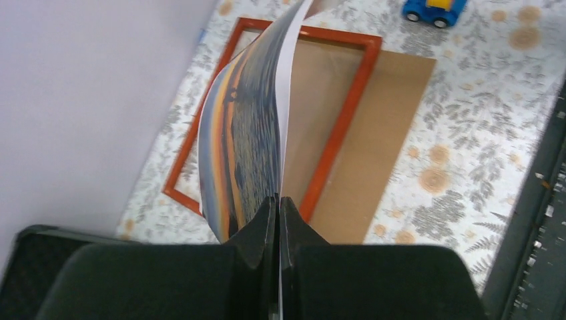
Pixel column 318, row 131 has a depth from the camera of 21.2 in.
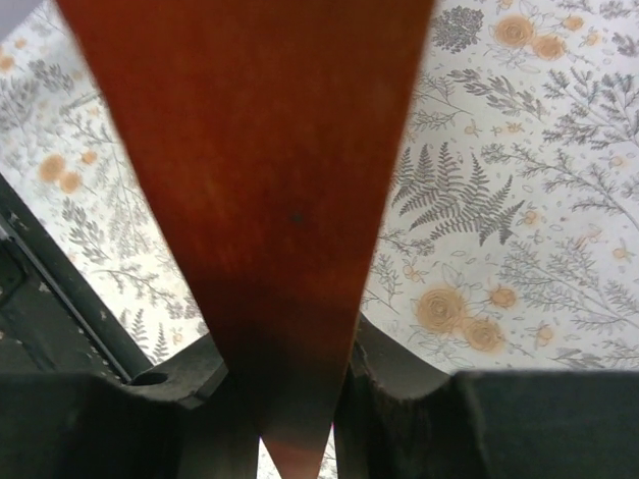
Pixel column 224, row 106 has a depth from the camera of 1.7 in.
